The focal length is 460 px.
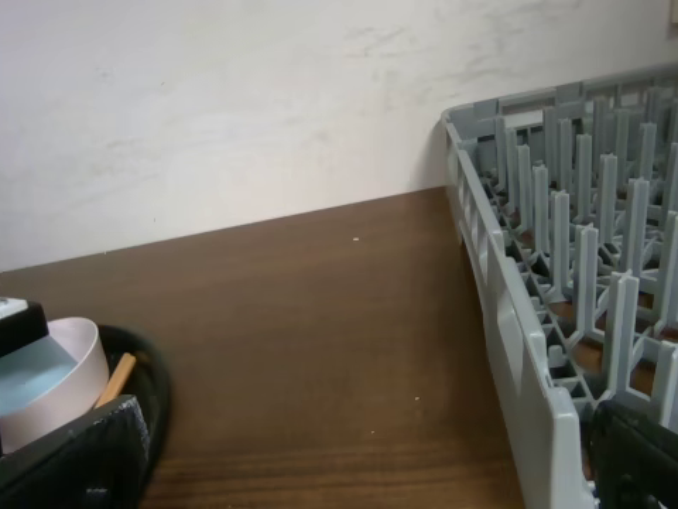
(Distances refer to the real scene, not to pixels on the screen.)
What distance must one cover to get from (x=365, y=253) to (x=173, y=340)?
0.212 m

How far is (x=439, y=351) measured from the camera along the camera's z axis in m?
0.344

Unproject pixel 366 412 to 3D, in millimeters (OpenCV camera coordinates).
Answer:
(19, 108, 312)

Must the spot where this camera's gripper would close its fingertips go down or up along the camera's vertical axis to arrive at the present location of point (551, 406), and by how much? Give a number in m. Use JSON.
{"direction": "down", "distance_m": 0.024}

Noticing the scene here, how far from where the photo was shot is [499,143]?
0.514m

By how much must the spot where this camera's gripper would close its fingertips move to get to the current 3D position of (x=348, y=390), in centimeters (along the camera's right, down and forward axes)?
(0.3, 6.5, 23.9)

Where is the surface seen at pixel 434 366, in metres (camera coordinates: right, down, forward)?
(0.070, 0.082, 0.333)

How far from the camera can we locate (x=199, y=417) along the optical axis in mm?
347

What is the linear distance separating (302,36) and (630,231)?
401mm

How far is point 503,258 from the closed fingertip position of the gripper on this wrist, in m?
0.179

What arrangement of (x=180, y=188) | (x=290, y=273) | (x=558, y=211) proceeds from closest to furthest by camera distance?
1. (x=558, y=211)
2. (x=290, y=273)
3. (x=180, y=188)

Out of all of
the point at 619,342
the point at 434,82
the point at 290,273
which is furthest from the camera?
the point at 434,82

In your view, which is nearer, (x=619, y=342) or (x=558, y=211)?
(x=619, y=342)

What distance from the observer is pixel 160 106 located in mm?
580

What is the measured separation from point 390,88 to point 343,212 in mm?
166

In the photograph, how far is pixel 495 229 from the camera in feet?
0.896

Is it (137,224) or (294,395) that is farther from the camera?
(137,224)

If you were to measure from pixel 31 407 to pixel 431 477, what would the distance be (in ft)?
0.904

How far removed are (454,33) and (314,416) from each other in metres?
0.438

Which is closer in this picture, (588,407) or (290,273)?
(588,407)

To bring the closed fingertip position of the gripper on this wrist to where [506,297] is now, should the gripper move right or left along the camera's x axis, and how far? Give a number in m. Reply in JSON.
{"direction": "right", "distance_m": 0.088}

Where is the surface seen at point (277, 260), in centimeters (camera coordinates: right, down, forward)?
(-7.1, 0.7, 53.7)

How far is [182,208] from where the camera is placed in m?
0.648

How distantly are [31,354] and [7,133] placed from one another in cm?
41.2

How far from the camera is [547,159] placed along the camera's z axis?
54.2 centimetres

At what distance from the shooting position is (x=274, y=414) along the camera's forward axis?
0.331m

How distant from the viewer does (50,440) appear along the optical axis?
0.241 feet
